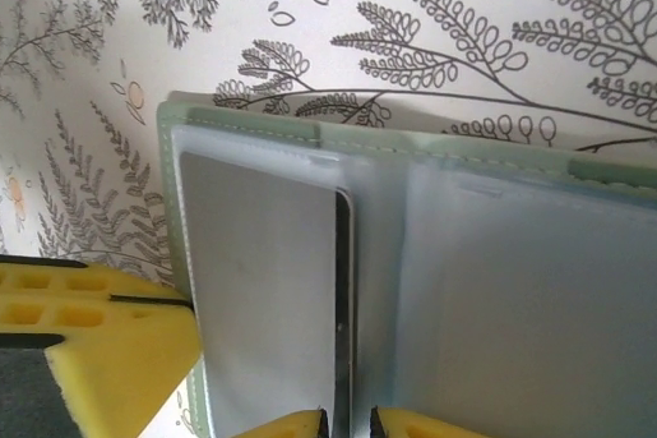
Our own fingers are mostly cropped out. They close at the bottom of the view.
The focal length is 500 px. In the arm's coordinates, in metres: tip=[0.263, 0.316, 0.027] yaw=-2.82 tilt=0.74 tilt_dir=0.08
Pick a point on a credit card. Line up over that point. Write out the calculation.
Credit card: at (258, 293)
Going straight down, the gripper lands at: (379, 409)
Offset right in the picture ~ -0.032 m
Offset up in the picture ~ 0.018 m
Picture right, in the arm's axes = (cos(yaw), sin(yaw)) = (cos(-2.82), sin(-2.82)) = (-0.949, -0.316)
Picture up, in the arm's axes = (-sin(yaw), cos(yaw)) = (0.316, -0.949)
Move = offset right * picture right + offset up * picture up = -0.032 * (-0.949, -0.316) + 0.018 * (0.316, -0.949) = (0.036, -0.007) m
Goal = tip + move = (0.263, 0.316) + (0.036, -0.007) = (0.299, 0.309) m
Distance to move = sqrt(0.036**2 + (-0.007)**2) = 0.037 m
Lined up before the move (within 0.02 m)? 0.037 >= 0.02, so no
